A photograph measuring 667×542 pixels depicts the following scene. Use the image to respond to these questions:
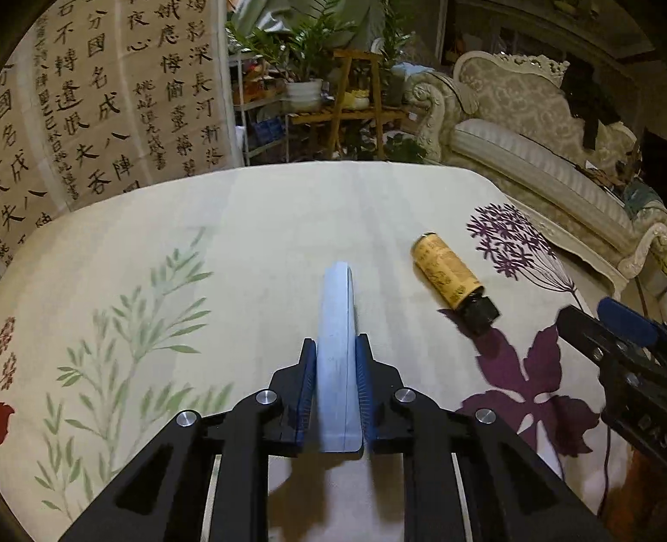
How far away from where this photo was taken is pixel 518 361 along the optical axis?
12.4 cm

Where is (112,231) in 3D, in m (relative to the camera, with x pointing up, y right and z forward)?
(0.045, -0.233, 0.204)

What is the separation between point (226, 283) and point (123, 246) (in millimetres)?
131

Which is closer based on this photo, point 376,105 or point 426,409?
point 426,409

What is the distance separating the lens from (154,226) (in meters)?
0.205

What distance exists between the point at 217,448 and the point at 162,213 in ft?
0.778

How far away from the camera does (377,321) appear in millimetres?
146

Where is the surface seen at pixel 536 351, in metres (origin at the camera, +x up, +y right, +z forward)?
(-0.051, 0.131, 0.127)

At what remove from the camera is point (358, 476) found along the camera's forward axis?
0.089 metres

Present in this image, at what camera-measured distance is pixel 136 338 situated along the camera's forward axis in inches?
5.08

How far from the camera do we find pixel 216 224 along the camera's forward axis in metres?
0.205

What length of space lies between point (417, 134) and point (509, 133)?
56.2 centimetres

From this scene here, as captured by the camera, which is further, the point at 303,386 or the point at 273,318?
the point at 273,318

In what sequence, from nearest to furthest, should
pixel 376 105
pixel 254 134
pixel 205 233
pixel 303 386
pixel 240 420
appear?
pixel 240 420 → pixel 303 386 → pixel 205 233 → pixel 376 105 → pixel 254 134

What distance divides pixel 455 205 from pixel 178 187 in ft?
0.974

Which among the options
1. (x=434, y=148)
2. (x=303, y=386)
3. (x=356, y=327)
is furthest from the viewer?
(x=434, y=148)

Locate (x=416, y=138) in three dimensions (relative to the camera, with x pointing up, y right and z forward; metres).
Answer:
(0.787, 0.488, 1.374)

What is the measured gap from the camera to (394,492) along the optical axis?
8.3 cm

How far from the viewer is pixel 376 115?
986 mm

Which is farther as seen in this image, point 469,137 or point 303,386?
point 469,137

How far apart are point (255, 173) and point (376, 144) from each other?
1030 mm

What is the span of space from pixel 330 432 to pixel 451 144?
1510 mm

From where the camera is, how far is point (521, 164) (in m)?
1.010
